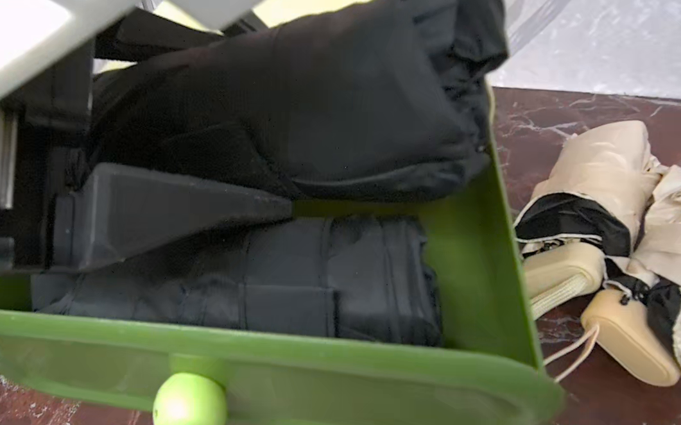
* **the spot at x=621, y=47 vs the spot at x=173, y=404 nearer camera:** the spot at x=173, y=404
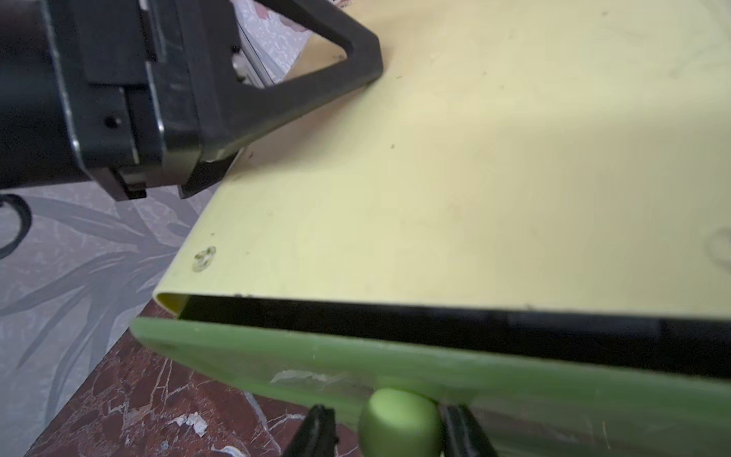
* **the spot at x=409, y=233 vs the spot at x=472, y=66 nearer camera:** the spot at x=409, y=233
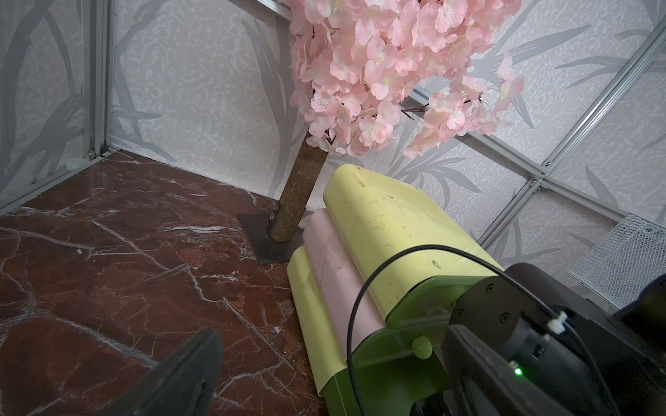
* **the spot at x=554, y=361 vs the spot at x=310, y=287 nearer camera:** the spot at x=554, y=361
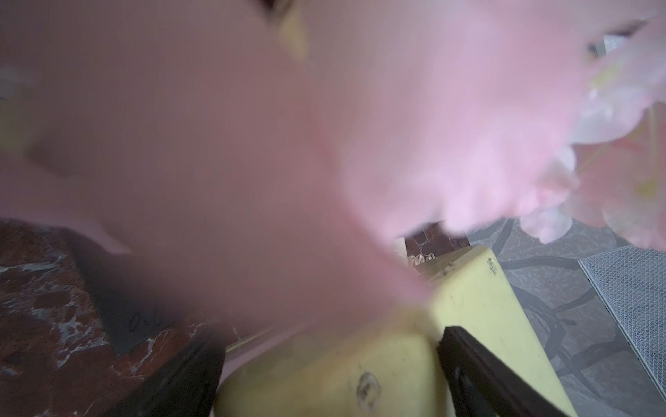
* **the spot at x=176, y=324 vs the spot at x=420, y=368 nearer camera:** the spot at x=420, y=368
